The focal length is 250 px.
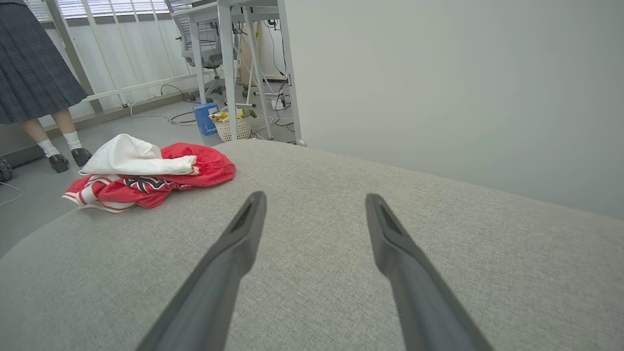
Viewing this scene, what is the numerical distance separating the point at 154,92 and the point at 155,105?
16.0cm

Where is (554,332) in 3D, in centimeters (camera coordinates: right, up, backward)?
(17.1, -11.1, -17.0)

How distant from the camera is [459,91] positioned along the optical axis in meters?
0.50

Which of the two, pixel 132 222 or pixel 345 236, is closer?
pixel 345 236

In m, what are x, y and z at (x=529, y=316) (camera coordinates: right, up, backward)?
(0.162, -0.105, -0.182)

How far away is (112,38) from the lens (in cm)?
234.8

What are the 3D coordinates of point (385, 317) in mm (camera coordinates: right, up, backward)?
(57, -109, -193)

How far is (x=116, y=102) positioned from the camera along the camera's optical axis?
2.52 meters

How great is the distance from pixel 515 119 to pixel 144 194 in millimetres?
639

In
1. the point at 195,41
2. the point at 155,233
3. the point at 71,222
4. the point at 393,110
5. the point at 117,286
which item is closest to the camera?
the point at 117,286

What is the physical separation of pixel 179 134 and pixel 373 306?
198.6 cm

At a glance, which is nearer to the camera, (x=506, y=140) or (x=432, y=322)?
(x=432, y=322)

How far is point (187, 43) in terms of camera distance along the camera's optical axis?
249.8 cm

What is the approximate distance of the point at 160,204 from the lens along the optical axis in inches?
14.52

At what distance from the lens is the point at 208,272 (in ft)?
0.23

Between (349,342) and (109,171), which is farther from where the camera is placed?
(109,171)

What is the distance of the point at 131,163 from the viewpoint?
342 mm

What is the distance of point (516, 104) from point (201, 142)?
1650 millimetres

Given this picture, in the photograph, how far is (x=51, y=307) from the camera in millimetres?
241

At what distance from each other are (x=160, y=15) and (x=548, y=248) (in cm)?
352.3

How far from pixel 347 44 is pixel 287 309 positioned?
595 millimetres

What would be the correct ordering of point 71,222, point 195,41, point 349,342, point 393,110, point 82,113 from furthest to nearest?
point 82,113 → point 195,41 → point 393,110 → point 71,222 → point 349,342

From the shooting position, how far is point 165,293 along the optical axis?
23.6 cm
